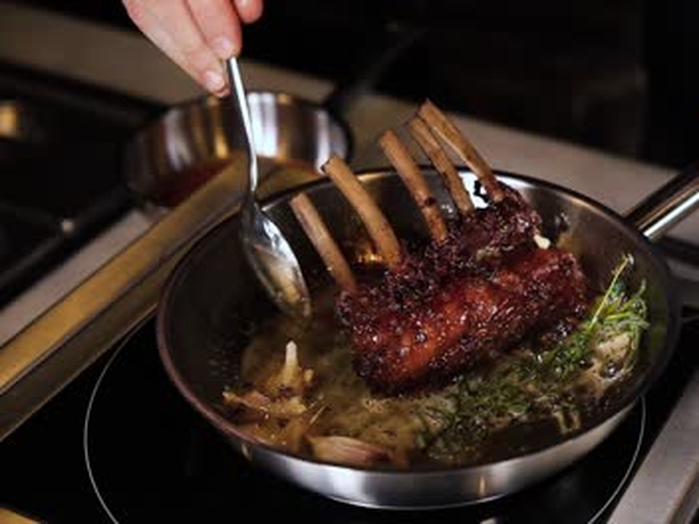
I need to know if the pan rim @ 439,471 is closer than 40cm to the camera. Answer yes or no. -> No
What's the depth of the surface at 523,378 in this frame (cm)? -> About 94.5cm
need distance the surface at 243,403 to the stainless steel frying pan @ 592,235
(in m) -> About 0.221m
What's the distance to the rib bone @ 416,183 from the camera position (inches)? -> About 38.5in
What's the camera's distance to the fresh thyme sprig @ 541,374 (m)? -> About 0.947m
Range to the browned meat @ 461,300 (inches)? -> About 37.0in
